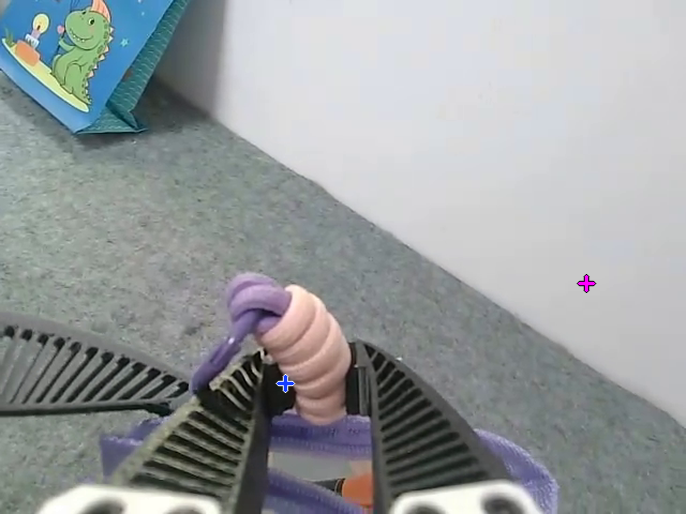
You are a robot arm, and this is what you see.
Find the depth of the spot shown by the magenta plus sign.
approx. 452mm
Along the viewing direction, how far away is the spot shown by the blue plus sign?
approx. 110mm
